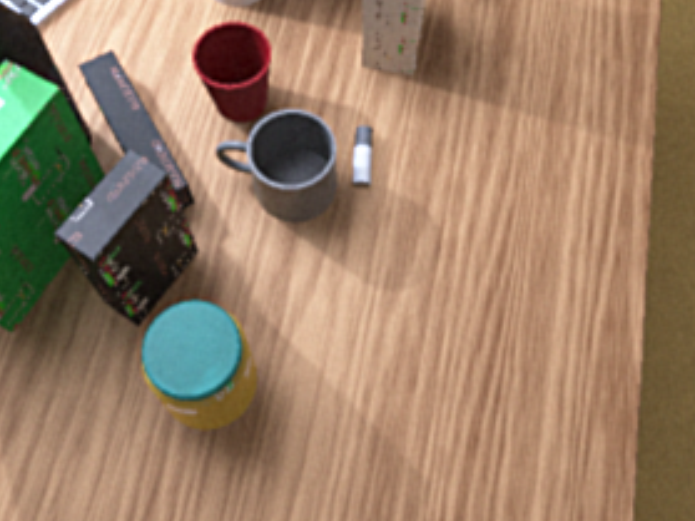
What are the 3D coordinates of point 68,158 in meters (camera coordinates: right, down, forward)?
(-0.249, -0.091, 0.831)

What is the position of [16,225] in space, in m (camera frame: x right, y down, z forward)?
(-0.285, -0.031, 0.810)

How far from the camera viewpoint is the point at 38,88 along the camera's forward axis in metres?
0.759

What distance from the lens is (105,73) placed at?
0.956m

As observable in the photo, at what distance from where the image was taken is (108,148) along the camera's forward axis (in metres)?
0.976

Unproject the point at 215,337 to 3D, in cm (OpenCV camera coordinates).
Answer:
(-10.9, 6.2, 78.5)

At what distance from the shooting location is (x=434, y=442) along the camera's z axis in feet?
2.847

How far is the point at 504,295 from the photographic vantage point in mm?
916

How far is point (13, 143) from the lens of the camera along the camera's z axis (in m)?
0.742

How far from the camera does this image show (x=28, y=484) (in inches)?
33.78

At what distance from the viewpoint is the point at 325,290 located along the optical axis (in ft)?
3.016

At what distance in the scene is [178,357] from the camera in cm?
77.9
